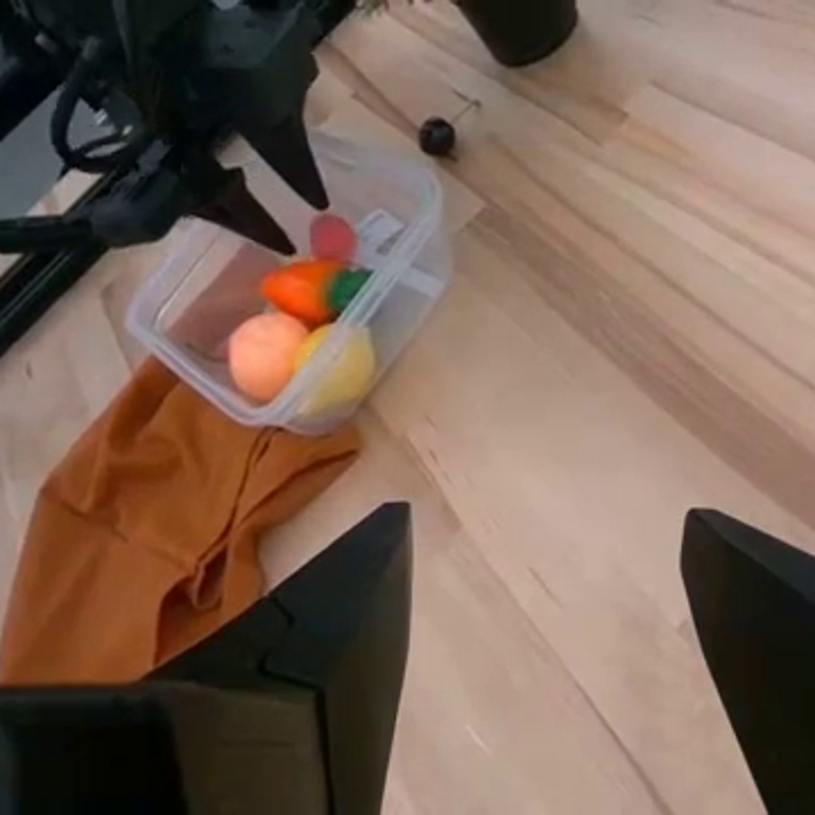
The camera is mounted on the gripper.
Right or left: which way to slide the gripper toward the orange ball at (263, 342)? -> Left, judging by the image.
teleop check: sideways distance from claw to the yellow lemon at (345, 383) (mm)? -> Maybe 78 millimeters to the left.
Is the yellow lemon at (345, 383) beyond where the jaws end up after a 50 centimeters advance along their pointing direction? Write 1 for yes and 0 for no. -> 0
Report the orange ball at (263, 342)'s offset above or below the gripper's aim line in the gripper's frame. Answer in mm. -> Move the gripper 56 millimeters down.
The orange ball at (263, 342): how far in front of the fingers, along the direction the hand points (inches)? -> That'd be 12.6 inches.
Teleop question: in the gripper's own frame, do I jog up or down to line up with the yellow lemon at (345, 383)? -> It's down.
